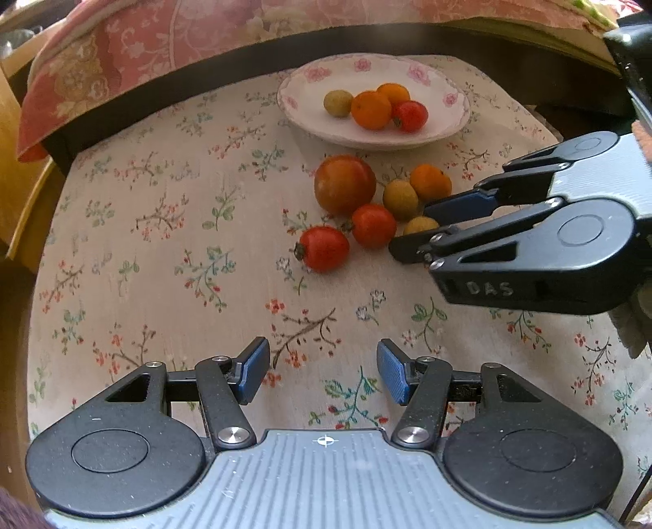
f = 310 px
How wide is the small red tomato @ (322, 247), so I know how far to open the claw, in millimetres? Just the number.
31
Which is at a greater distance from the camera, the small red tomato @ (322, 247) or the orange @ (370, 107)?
orange
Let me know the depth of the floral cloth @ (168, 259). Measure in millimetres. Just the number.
207
